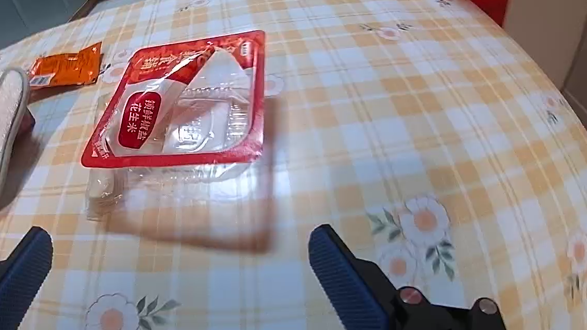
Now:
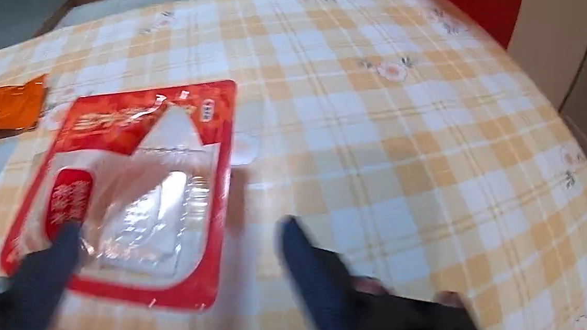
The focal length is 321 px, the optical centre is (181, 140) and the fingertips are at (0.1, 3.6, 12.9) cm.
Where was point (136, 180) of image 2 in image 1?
[188, 109]
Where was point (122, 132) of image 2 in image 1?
[181, 67]
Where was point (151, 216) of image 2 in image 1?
[202, 131]
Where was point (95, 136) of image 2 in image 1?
[159, 71]
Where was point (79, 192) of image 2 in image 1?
[148, 108]
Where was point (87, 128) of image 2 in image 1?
[151, 67]
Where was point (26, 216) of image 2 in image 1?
[105, 127]
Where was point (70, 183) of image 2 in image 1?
[141, 102]
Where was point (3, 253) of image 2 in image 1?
[87, 153]
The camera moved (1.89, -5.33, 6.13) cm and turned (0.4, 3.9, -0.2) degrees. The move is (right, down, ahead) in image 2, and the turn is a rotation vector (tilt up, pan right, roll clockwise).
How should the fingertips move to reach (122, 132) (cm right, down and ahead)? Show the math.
Match in image 1: (181, 67)
Lens distortion: small
Without the rotation = (181, 67) rotated by (-0.4, -3.9, 0.2) degrees = (159, 69)
Parallax in y = 69 − 132 = -63 px
Pixels from centre = 69 − 140 = -71 px
Depth = (focal length × move down − pixels from centre × move ahead) ÷ parallax = (321 × (-5.33) − (-71) × 6.13) ÷ (-63) = (-1710.93 − (-435.23)) ÷ (-63) = -1275.7 ÷ (-63) = 20.2 cm
Right of the camera = (x − centre x) × depth ÷ focal length = (122 − 181) × 20.2 ÷ 321 = -3.7 cm
Down from the camera = (y − centre y) × depth ÷ focal length = (132 − 140) × 20.2 ÷ 321 = -0.5 cm
Offset = (right, down, depth) − fingertips = (-3.7, -0.5, 20.2) − (0.1, 3.6, 12.9) = (-3.8, -4.1, 7.3) cm
Would closing now pinch that exact spot? no
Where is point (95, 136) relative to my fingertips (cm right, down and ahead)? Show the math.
Match in image 1: (159, 71)
Lens distortion: small
Without the rotation = (159, 71) rotated by (-0.4, -3.9, 0.2) degrees = (137, 73)
Parallax in y = 73 − 136 = -63 px
Pixels from centre = 73 − 140 = -67 px
Depth = (focal length × move down − pixels from centre × move ahead) ÷ parallax = (321 × (-5.33) − (-67) × 6.13) ÷ (-63) = (-1710.93 − (-410.71)) ÷ (-63) = -1300.22 ÷ (-63) = 20.6 cm
Right of the camera ≈ -5.7 cm
Down from the camera ≈ -0.3 cm
Offset = (right, down, depth) − fingertips = (-5.7, -0.3, 20.6) − (0.1, 3.6, 12.9) = (-5.8, -3.9, 7.7) cm
Would closing now pinch that exact spot? no
